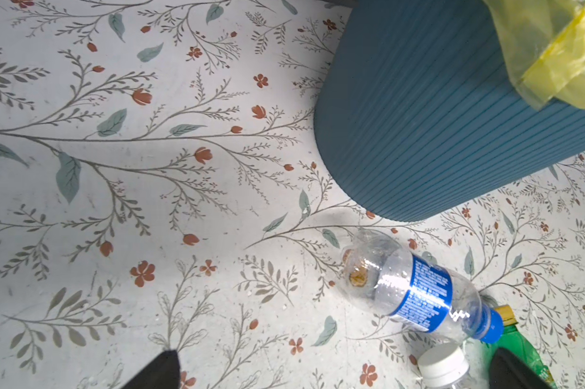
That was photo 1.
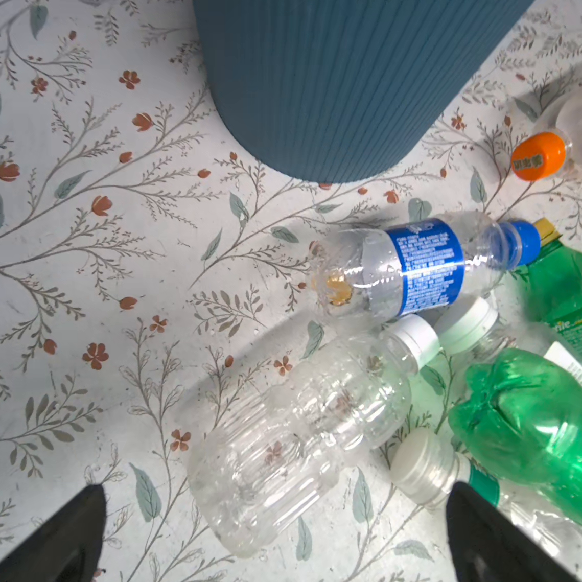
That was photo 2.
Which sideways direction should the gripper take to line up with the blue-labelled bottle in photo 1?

right

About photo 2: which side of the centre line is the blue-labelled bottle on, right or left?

right

